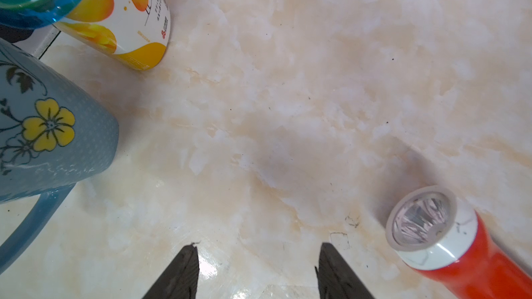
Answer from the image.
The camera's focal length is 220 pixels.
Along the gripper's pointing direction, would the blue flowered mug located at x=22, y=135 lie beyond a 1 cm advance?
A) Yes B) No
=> A
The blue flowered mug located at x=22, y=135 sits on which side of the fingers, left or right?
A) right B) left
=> B
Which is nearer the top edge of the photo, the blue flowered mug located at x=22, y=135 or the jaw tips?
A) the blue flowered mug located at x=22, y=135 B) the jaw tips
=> A
